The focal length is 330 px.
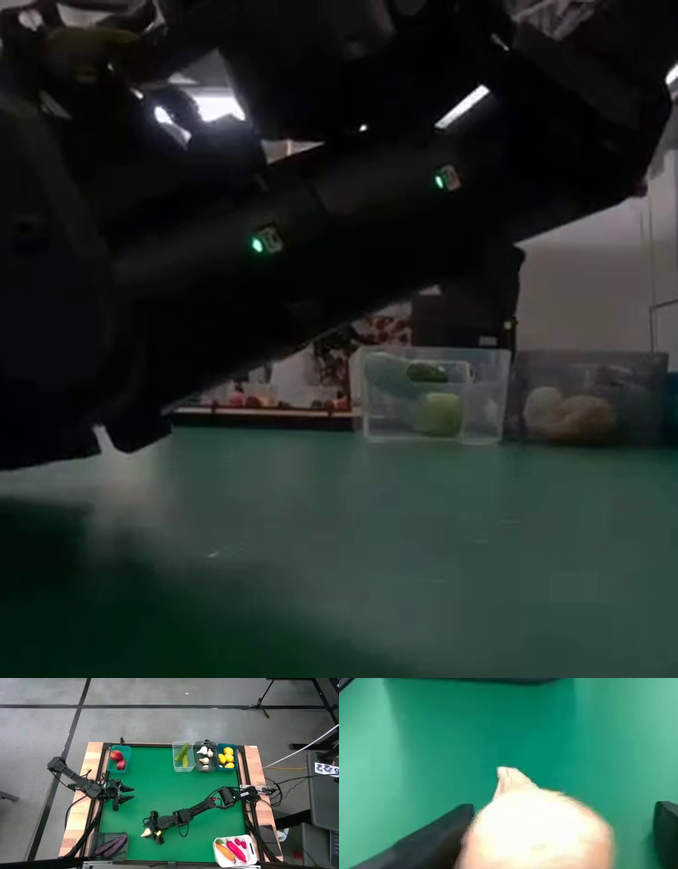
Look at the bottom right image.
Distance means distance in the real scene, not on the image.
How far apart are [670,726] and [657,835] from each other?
6.8 cm

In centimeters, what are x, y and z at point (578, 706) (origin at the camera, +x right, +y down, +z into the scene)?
(3.7, -3.5, 16.5)

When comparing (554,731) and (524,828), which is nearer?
(524,828)

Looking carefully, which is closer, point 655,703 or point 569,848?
point 569,848

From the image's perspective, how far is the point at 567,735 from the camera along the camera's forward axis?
0.501ft

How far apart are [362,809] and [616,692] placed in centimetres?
13.6

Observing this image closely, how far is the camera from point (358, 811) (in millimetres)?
141

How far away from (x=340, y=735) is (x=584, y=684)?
134 millimetres

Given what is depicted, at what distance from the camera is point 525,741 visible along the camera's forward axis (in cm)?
15.3

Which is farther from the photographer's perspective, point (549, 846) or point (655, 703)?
point (655, 703)

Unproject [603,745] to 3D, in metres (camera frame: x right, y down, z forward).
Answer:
(0.044, -0.013, 0.145)

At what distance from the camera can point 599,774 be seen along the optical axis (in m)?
0.135

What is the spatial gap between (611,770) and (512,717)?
58mm

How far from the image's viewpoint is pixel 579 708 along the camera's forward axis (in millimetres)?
164

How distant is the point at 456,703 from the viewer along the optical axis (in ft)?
0.591

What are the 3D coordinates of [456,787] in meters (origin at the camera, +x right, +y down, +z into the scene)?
(-0.022, 0.006, 0.140)

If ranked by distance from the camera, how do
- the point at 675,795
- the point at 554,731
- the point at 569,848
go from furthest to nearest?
the point at 554,731
the point at 675,795
the point at 569,848

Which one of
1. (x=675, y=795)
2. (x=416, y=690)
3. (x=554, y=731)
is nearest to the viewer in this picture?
(x=675, y=795)

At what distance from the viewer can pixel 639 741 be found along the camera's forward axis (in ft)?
0.472

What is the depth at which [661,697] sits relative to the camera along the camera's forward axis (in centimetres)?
16.1

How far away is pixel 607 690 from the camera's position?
0.560 ft

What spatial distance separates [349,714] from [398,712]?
0.095 feet

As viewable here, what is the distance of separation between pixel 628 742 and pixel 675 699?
0.132 ft
